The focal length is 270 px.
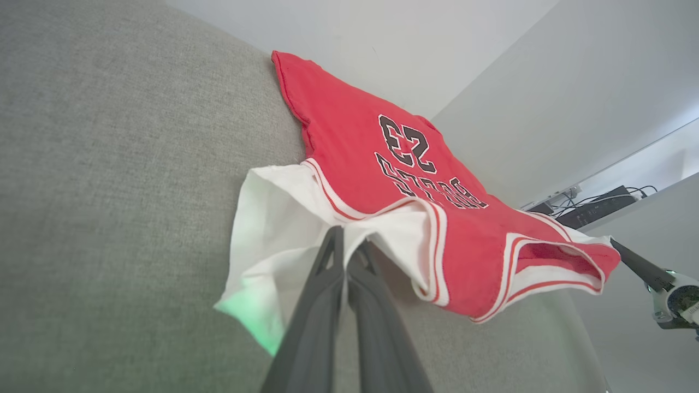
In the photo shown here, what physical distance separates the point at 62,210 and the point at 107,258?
1.22 inches

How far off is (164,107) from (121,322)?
0.136 metres

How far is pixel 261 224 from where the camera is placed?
0.508 feet

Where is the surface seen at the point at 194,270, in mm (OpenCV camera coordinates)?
(-79, 42, 137)

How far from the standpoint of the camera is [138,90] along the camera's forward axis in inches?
7.00

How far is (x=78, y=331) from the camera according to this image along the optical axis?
0.335 feet

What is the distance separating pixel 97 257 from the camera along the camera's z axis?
0.117 meters

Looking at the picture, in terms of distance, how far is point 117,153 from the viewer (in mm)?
147

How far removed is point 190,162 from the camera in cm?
16.9

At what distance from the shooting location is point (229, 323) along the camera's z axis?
0.438 feet

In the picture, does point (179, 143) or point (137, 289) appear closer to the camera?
point (137, 289)

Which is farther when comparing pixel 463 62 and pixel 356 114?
pixel 463 62

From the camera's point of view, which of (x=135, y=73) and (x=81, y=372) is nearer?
(x=81, y=372)

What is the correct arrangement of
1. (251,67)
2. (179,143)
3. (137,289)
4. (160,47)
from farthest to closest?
(251,67)
(160,47)
(179,143)
(137,289)

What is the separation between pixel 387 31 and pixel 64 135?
1.653 ft

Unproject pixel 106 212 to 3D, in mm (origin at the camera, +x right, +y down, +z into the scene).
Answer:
(-119, 12, 129)

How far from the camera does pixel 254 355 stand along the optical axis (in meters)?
0.133

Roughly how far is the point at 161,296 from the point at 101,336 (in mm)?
25

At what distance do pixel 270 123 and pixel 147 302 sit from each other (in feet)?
0.520

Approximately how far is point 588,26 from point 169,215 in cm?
83.6

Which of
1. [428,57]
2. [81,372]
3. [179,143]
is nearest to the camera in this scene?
[81,372]

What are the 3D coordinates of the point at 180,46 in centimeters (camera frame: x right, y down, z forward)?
(-14.5, -12.4, 22.8)

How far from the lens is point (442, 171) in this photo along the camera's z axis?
1.163ft
